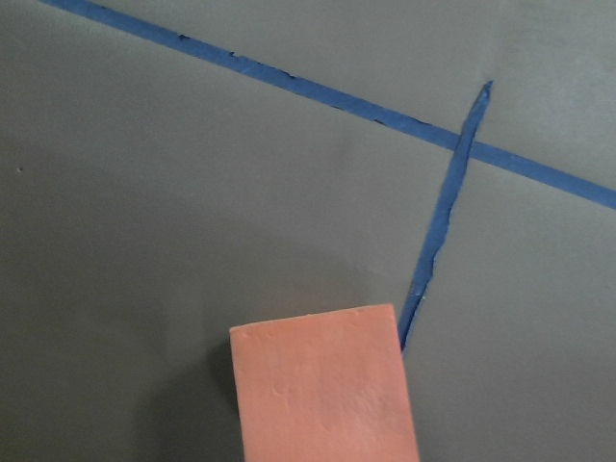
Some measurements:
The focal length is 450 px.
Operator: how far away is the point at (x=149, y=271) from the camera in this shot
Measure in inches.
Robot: approximately 9 in
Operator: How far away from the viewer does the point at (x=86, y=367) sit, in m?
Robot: approximately 0.21 m
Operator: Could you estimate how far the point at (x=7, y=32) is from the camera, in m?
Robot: approximately 0.24 m
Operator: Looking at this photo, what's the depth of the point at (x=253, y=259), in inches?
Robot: approximately 9 in
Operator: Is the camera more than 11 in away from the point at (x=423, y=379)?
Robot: no
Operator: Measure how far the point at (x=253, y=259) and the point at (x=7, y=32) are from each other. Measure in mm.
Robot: approximately 185 mm
